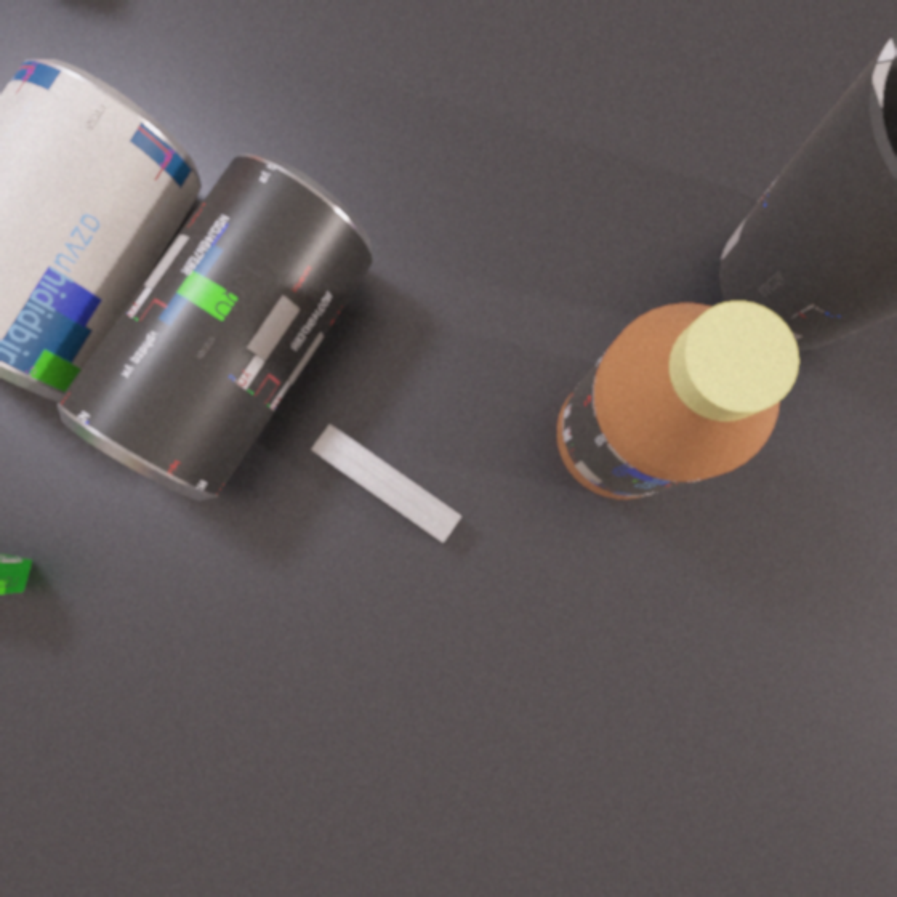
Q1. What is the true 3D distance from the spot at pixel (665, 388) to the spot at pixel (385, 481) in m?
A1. 0.130

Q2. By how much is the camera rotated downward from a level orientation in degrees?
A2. 82

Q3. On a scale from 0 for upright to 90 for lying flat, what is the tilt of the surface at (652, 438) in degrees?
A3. 31

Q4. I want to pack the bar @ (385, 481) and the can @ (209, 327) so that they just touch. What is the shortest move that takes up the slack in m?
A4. 0.021

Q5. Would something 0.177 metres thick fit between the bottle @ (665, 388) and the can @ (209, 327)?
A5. Nope.

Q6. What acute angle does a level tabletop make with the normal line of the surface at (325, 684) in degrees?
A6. 90

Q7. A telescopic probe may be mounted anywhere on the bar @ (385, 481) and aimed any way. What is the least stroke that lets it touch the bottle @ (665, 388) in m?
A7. 0.051

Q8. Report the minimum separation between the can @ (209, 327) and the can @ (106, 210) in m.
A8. 0.004

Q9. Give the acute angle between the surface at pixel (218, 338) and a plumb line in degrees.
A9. 67

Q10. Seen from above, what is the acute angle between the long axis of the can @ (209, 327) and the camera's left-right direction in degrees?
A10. 58

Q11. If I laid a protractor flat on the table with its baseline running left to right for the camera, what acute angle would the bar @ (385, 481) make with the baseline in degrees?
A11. 35

